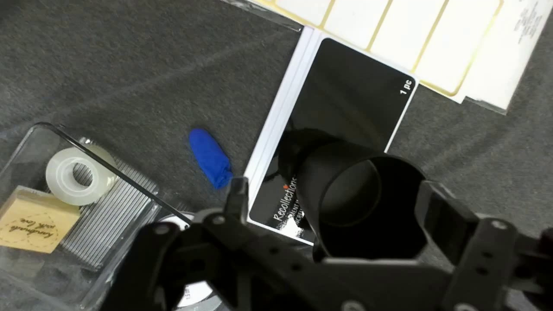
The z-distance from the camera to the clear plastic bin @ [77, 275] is 32.0 centimeters.
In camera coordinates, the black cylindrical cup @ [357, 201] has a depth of 30.5 centimeters.
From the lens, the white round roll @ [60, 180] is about 28.8 centimeters away.
